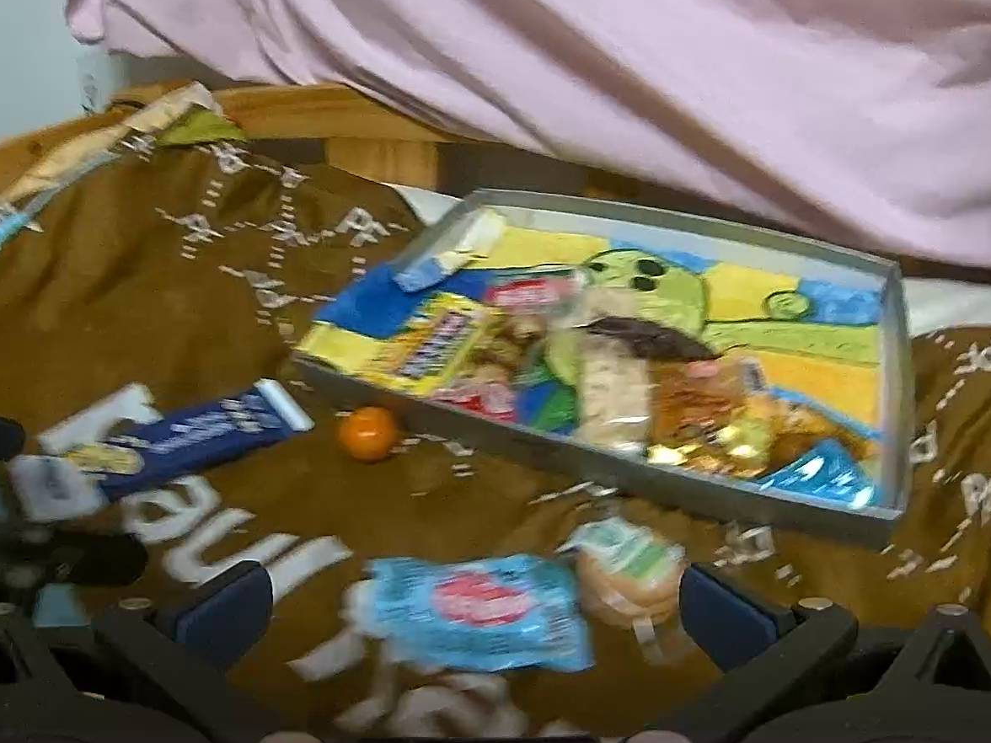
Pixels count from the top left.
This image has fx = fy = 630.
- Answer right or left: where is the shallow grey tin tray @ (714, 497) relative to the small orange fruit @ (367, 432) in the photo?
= right
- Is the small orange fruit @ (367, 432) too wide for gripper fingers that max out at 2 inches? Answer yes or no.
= No.
